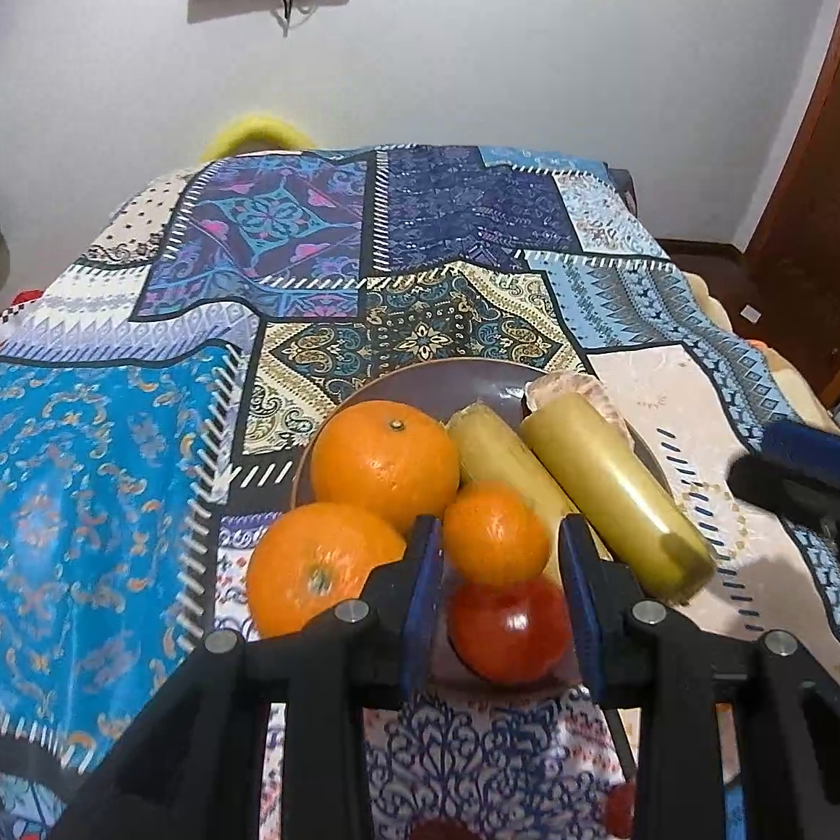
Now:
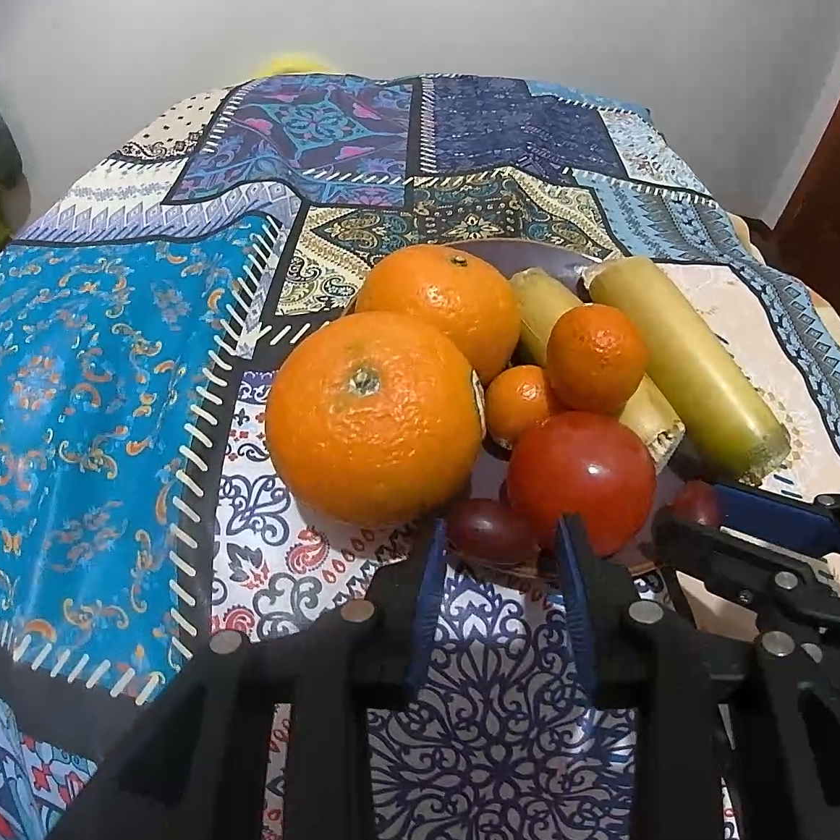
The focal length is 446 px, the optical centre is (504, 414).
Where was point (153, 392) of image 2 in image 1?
[145, 531]
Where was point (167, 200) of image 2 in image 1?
[134, 315]
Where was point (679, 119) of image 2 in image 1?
[644, 152]
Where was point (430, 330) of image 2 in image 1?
[371, 522]
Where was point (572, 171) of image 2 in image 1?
[524, 253]
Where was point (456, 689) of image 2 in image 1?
[420, 782]
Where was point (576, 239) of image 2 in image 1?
[525, 337]
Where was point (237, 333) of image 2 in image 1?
[211, 478]
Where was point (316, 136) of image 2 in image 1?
[272, 234]
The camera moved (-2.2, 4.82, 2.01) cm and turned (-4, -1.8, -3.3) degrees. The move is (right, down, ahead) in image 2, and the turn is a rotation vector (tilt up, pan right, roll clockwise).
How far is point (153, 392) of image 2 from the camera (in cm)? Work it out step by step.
In image 1: (145, 531)
Lens distortion: too large to triangulate
Depth by eye ~ 15.8 cm
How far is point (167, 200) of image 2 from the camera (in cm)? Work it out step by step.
In image 1: (134, 315)
Lens distortion: too large to triangulate
Depth by eye ~ 22.5 cm
